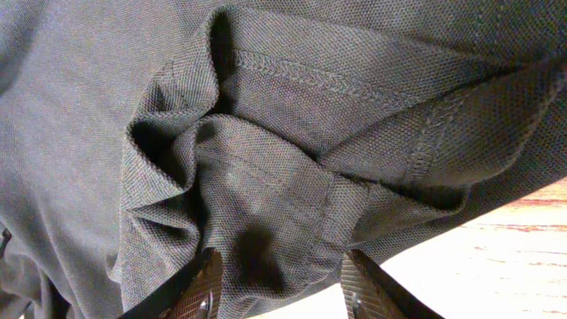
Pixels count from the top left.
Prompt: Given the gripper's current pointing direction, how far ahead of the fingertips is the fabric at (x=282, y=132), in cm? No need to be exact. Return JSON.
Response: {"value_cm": 3}

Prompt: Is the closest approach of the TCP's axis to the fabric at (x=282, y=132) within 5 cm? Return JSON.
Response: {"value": true}

